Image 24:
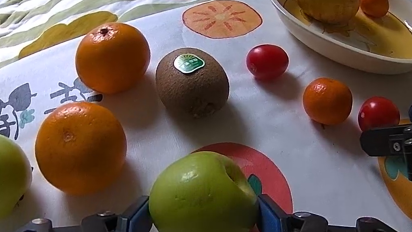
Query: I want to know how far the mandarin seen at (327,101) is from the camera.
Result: about 19.4 centimetres
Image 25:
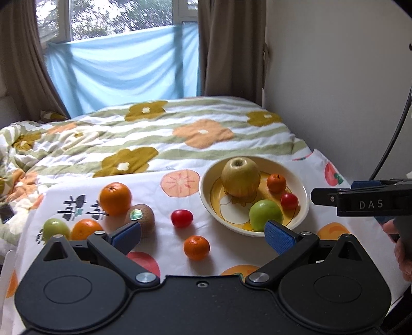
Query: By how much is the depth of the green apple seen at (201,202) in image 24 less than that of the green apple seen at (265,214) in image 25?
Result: 14.3 centimetres
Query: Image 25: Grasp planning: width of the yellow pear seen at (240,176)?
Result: about 7.0 centimetres
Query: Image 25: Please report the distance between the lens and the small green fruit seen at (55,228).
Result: about 23.6 centimetres
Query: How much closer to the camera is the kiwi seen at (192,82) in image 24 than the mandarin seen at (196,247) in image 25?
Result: 5.6 centimetres
